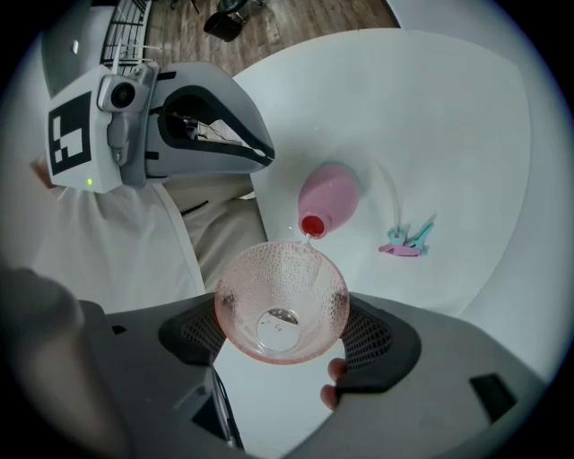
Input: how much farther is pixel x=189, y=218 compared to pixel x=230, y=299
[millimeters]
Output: 138mm
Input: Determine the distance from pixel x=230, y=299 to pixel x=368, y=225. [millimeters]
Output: 261mm
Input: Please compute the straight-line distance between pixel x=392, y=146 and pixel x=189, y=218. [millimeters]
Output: 359mm
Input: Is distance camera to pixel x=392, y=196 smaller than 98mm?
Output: No
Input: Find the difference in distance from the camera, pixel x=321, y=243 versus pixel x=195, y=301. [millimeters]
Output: 252mm
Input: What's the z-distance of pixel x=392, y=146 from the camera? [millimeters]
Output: 162mm
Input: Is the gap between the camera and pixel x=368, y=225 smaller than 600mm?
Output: Yes
